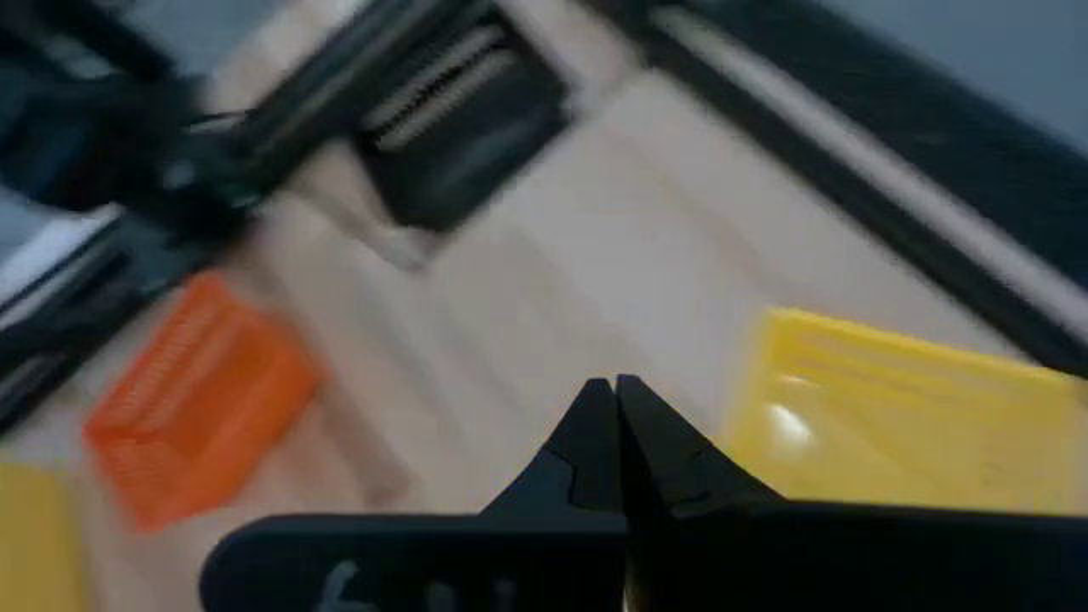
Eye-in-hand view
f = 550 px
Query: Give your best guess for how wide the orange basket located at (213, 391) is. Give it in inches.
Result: That'd be about 6.0 inches.
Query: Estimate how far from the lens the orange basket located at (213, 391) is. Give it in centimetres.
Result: About 43.7 centimetres from the camera.
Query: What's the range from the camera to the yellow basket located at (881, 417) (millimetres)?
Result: That's 257 millimetres.
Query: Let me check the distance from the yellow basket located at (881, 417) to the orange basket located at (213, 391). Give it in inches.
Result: Roughly 18.3 inches.
